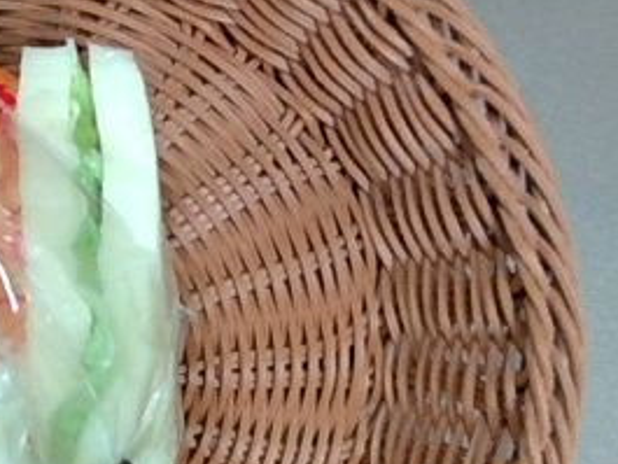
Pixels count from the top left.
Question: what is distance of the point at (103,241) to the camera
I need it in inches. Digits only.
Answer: 6.1

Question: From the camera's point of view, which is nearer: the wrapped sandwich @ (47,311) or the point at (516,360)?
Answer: wrapped sandwich @ (47,311)

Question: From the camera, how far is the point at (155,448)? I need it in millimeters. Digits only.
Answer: 154

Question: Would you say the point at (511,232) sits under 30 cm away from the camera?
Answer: Yep.

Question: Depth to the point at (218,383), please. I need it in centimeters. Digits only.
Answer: 25.4

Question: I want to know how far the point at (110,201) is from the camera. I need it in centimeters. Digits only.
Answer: 15.9

